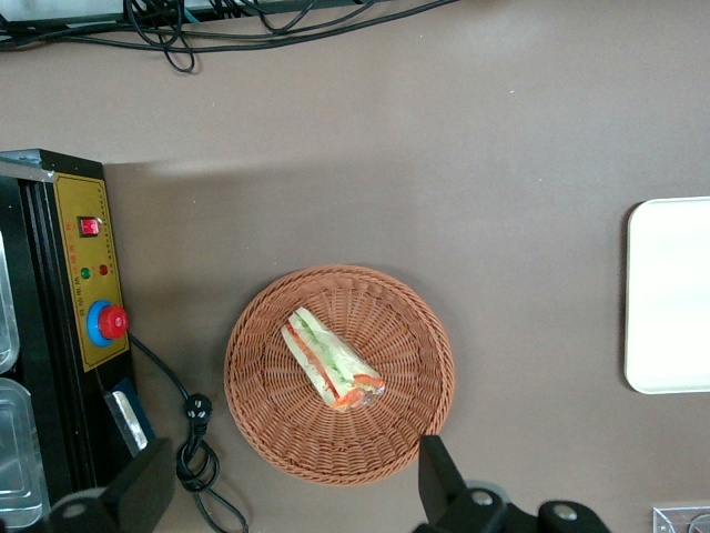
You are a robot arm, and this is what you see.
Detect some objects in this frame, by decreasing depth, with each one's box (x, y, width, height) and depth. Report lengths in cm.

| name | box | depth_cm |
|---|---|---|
| brown wicker basket | [225, 265, 229, 220] | 59.3 |
| white rectangular tray | [626, 197, 84, 197] | 58.8 |
| black power cord | [129, 333, 119, 200] | 58.4 |
| black power cord | [0, 0, 458, 73] | 56.2 |
| wrapped sandwich | [281, 308, 104, 103] | 50.2 |
| black yellow control box | [0, 150, 133, 353] | 46.6 |
| clear plastic container | [0, 232, 19, 142] | 45.6 |

